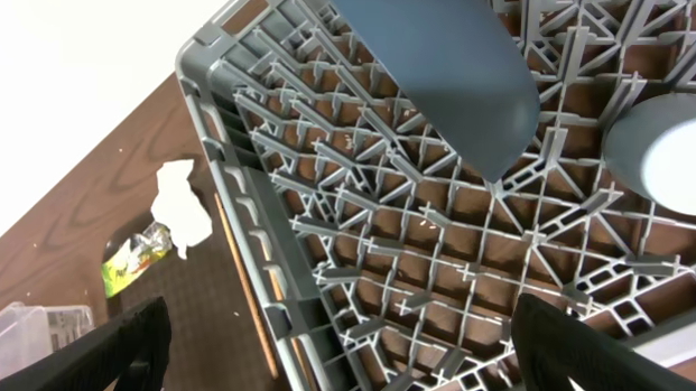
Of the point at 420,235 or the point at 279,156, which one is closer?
the point at 420,235

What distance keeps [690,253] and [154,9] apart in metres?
0.630

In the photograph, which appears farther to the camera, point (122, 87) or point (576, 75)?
point (122, 87)

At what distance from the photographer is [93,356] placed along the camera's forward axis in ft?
0.202

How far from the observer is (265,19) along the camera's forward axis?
434 mm

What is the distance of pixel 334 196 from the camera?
0.405 meters

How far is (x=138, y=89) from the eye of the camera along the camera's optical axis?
57.3 cm

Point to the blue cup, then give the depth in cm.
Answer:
(661, 149), 20.9 cm

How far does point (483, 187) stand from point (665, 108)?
13.8 cm

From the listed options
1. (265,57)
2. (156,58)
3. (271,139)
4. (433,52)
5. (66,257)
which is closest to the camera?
(433,52)

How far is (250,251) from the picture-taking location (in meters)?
0.334

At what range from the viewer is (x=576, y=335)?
75mm

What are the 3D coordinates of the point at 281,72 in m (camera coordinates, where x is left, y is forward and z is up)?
(0.079, 0.430, 0.147)

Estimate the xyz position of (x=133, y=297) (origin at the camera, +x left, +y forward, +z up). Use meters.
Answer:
(0.309, 0.519, -0.147)

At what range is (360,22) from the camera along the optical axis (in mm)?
146

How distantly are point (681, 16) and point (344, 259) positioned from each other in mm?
361

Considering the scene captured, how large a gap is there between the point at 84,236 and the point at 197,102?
37.5 cm

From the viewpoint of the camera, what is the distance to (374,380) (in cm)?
35.8
